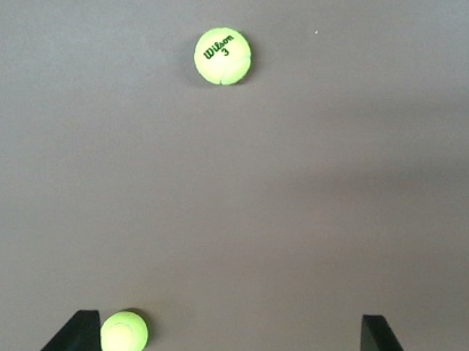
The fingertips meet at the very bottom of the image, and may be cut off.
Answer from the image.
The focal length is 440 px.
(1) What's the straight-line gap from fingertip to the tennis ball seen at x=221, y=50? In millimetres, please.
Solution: 409 millimetres.
